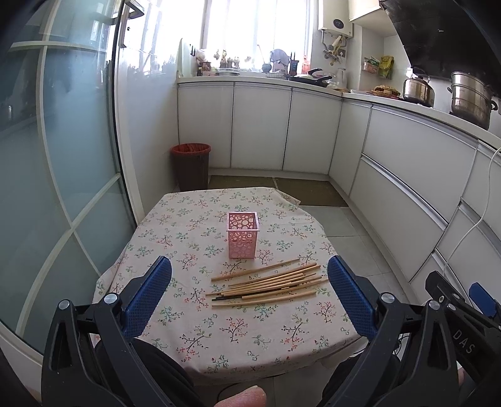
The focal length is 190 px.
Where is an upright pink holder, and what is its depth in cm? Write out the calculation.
Position in the image: (242, 235)
Edge pixels: (243, 211), (243, 259)
Size in the image = 259 − 211 = 48 px
Actual size ≈ 12.4 cm
Depth = focal length × actual size ÷ size in the image = 190 × 12.4 ÷ 48 = 49.1 cm
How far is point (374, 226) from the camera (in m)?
0.916
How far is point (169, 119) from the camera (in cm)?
107.9
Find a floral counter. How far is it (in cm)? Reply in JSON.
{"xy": [200, 332], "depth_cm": 31.1}
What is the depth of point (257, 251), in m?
0.524
